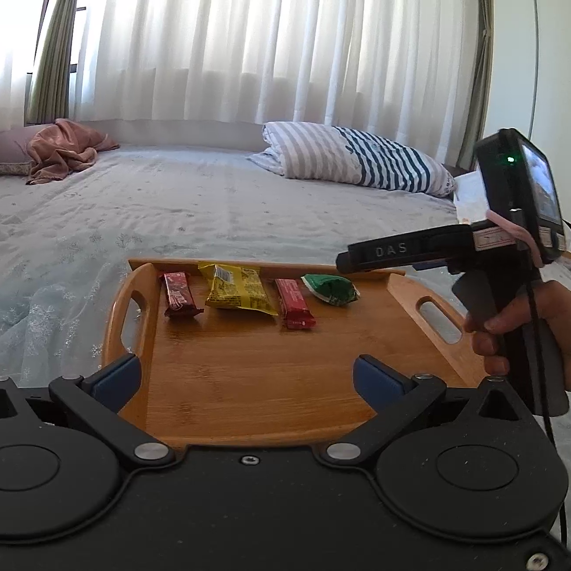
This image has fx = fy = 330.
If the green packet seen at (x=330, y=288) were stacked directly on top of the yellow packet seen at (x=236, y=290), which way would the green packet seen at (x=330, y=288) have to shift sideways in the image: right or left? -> Left.
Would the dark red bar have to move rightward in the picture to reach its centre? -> Yes.
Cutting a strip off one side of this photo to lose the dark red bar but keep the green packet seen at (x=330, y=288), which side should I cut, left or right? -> Left.
